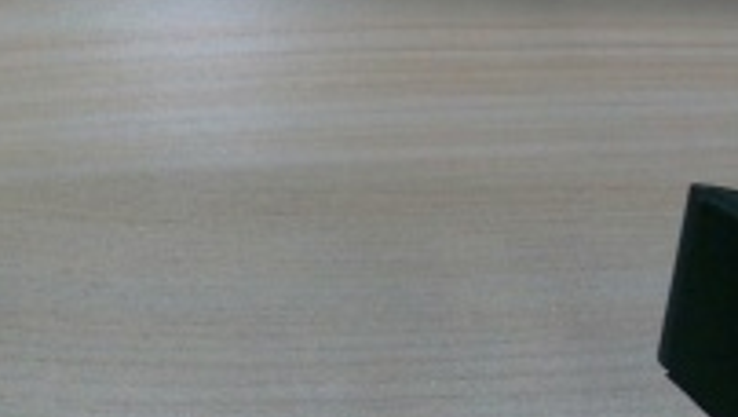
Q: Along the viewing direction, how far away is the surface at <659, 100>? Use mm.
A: 204 mm
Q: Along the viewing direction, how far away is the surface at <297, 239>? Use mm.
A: 159 mm
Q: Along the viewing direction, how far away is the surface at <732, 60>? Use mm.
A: 219 mm
